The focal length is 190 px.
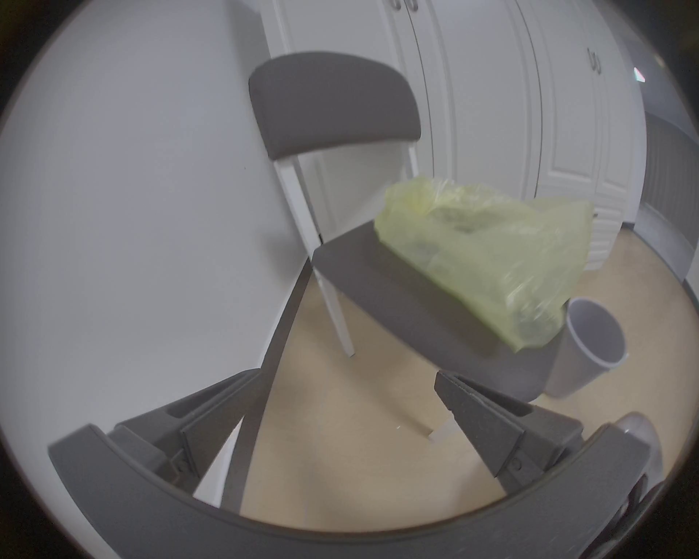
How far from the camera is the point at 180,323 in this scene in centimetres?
31.5

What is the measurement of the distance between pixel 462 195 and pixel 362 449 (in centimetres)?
63.2

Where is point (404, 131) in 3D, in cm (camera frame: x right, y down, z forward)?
(12.0, -32.3, 33.6)

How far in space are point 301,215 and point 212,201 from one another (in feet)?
1.044

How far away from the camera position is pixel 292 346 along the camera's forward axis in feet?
2.339

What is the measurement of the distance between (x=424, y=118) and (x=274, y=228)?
0.646m

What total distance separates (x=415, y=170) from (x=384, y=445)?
73.5cm

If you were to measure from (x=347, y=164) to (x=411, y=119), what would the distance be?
0.765 feet

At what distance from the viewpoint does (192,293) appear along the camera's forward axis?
1.164 ft

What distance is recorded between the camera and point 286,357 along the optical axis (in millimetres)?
674

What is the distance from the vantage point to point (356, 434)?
0.429 meters

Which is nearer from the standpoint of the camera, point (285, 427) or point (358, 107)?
point (358, 107)

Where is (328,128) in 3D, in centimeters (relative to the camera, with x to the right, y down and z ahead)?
(-3.6, -25.4, 26.2)

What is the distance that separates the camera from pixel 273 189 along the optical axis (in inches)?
27.86

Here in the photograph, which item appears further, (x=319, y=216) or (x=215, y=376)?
(x=319, y=216)

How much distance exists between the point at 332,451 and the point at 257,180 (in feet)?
2.957

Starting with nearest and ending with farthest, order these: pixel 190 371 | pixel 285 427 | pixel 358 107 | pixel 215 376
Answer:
pixel 358 107 → pixel 190 371 → pixel 215 376 → pixel 285 427

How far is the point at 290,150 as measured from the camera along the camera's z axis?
10.14 inches

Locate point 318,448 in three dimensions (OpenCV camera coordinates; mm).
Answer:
(-85, 465, 410)

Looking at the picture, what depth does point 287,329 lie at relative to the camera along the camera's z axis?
752 mm

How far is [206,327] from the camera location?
386mm

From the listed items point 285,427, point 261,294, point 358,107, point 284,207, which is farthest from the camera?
point 284,207

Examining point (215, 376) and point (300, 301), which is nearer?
point (215, 376)
